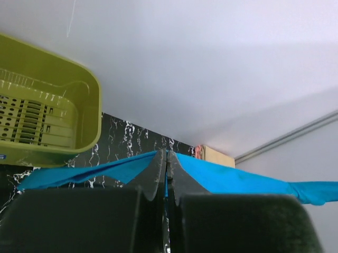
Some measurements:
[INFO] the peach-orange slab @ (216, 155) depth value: 102.3 cm
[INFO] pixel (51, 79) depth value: 59.6 cm
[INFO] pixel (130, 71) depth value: 61.7 cm
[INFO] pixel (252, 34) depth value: 53.8 cm
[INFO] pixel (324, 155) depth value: 82.3 cm
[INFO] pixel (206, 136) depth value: 94.5 cm
